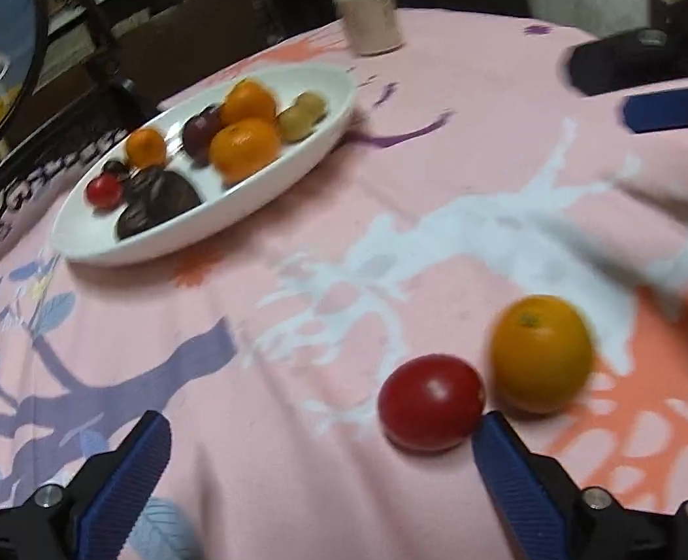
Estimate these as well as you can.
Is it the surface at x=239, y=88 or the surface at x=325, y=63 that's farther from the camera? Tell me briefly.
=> My answer is the surface at x=325, y=63.
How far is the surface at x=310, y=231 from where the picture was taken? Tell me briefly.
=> Estimated at 20.7 cm.
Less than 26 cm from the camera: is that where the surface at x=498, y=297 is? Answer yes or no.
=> yes
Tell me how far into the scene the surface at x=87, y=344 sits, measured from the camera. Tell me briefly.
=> Looks like 19.1 cm.
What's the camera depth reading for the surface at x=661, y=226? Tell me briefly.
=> Close to 14.9 cm.
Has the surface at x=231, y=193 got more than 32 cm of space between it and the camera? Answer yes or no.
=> no
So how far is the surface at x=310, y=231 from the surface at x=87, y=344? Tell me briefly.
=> Roughly 14.1 cm in a straight line.
